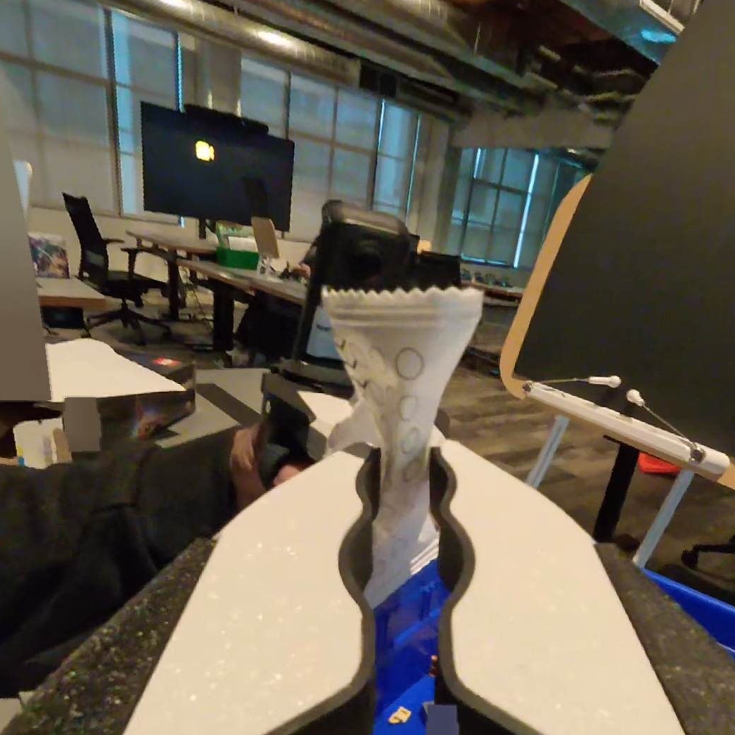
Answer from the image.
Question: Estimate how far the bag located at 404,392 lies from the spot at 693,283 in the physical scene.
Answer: 18 inches

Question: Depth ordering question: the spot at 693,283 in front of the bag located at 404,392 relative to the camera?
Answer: no

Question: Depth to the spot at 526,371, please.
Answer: 24 inches

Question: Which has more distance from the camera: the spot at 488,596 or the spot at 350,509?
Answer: the spot at 350,509

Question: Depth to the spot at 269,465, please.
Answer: 10 inches

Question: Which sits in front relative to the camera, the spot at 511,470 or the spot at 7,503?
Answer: the spot at 7,503

